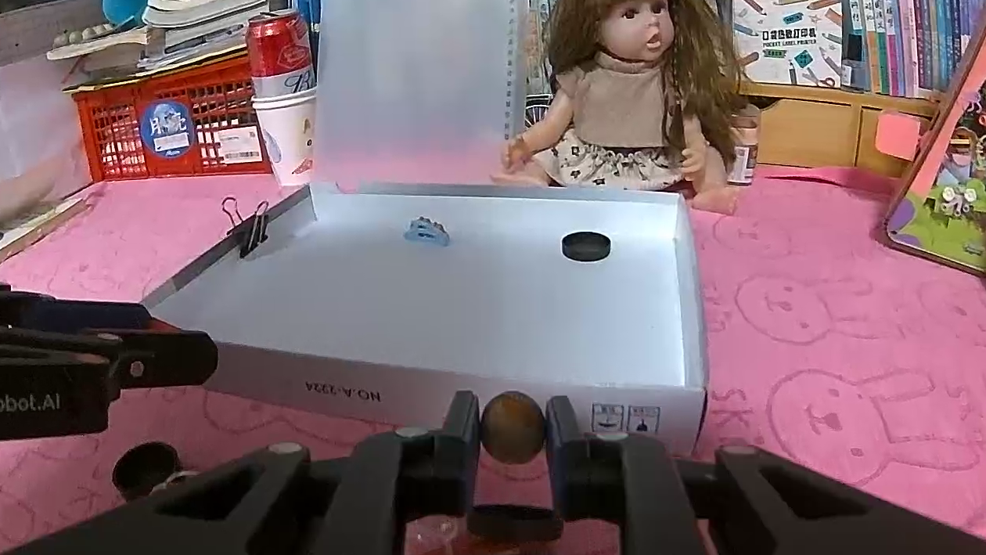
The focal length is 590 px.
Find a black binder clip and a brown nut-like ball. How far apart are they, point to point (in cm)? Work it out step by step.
Black binder clip: pixel (250, 229), depth ≈ 38.5 cm
Brown nut-like ball: pixel (510, 416), depth ≈ 13.0 cm
Difference in the image plane ≈ 19.5 cm
Depth difference = 38.5 - 13.0 = 25.5 cm
Straight-line distance = √(difference in the image plane² + depth difference²) = √(19.5² + 25.5²) = 32.1 cm
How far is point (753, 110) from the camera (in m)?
0.50
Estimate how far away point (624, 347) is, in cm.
29.4
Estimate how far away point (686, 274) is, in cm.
32.3
